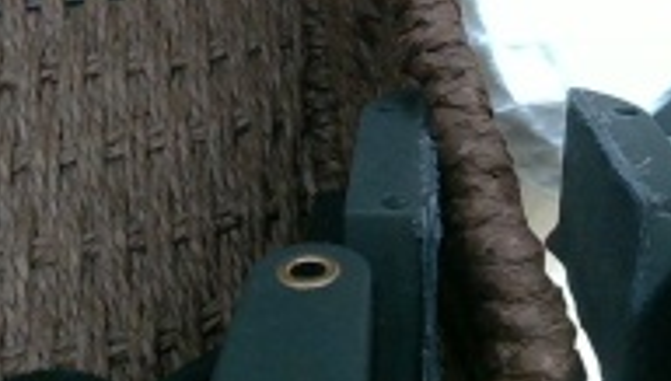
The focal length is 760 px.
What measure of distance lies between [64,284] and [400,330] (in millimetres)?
140

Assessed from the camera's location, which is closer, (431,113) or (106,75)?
(431,113)

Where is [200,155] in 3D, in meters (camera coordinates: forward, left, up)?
(0.211, 0.035, 0.010)

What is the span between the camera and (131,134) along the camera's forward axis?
0.698 feet

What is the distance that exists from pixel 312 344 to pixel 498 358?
0.025 meters

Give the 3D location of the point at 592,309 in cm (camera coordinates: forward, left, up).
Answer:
(8.9, -3.1, -1.4)

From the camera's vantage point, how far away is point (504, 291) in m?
0.083

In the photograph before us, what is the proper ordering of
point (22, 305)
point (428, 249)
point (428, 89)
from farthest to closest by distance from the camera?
1. point (22, 305)
2. point (428, 89)
3. point (428, 249)

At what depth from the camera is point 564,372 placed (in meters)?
0.077

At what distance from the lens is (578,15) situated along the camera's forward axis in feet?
0.376

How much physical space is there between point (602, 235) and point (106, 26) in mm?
176

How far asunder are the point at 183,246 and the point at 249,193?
0.021 meters

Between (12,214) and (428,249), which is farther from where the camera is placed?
(12,214)

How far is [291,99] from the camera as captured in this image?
0.217 meters

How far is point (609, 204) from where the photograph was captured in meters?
0.083

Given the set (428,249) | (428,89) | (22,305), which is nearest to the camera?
(428,249)

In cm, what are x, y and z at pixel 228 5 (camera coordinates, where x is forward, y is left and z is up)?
(22.6, 3.1, 5.5)

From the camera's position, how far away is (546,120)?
100 mm

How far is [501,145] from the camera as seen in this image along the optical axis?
9.3 cm

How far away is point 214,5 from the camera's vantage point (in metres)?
0.226

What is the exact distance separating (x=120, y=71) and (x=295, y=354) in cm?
17.2

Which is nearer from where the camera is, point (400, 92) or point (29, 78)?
point (400, 92)
